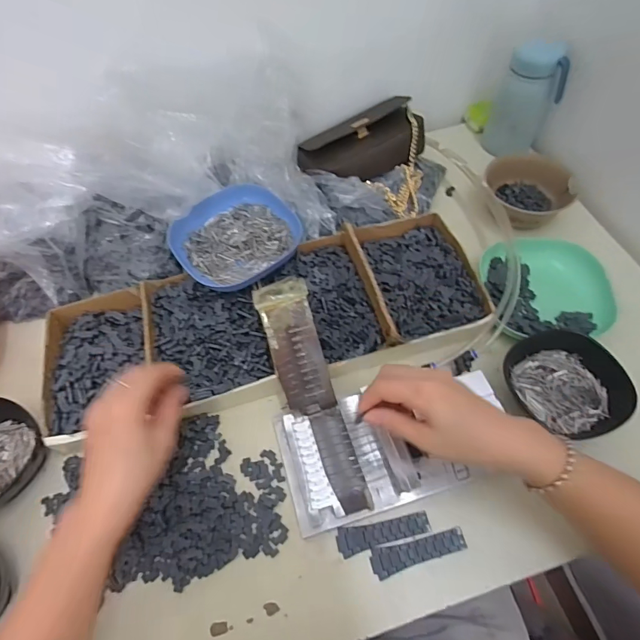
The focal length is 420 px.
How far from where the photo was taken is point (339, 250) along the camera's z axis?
0.513 metres

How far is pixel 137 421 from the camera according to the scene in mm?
312

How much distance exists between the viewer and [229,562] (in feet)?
1.234

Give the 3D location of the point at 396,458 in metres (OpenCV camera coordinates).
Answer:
(0.071, 0.129, 0.387)

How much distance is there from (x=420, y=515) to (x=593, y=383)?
216 millimetres

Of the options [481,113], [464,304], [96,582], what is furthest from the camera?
[481,113]

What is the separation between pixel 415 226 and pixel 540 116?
0.244m

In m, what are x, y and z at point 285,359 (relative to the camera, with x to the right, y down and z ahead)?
(-0.035, 0.040, 0.420)

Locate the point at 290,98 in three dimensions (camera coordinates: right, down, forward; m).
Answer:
(-0.060, -0.453, 0.852)

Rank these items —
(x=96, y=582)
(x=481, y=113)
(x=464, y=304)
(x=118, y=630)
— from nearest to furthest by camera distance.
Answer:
(x=96, y=582) → (x=118, y=630) → (x=464, y=304) → (x=481, y=113)

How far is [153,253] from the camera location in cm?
50.3

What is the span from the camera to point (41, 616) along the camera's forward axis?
10.66 inches

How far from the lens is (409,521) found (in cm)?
38.4

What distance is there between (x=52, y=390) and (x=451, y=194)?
22.20 inches

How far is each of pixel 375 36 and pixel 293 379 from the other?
68.7 centimetres

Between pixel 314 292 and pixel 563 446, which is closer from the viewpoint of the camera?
pixel 563 446

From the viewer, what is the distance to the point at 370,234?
532 millimetres

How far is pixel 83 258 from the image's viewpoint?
50.7cm

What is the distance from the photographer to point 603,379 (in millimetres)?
410

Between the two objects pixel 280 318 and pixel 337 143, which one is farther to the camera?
pixel 337 143

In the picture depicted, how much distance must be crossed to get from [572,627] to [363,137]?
105.6 cm

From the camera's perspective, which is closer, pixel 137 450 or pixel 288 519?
pixel 137 450

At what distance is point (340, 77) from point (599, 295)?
2.057ft
